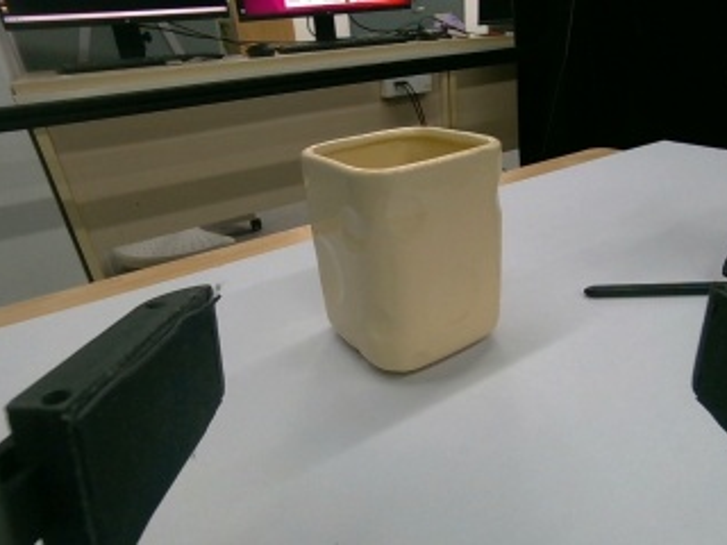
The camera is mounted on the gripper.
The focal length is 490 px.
### please estimate depth for pixel [694, 412]
Answer in centimetres.
20.8

### which one is more distant pixel [441, 219] or pixel [553, 62]
pixel [553, 62]

### If I drew a straight line from pixel [155, 205] to pixel [262, 144], how long would it be, in centimetres?
33.6

### Between pixel [294, 464] and pixel [155, 205], how much farther out is the latter, in centimetres?
116.6

### Find the distance between pixel [346, 325] and the camera. Answer in centimetres.
27.1

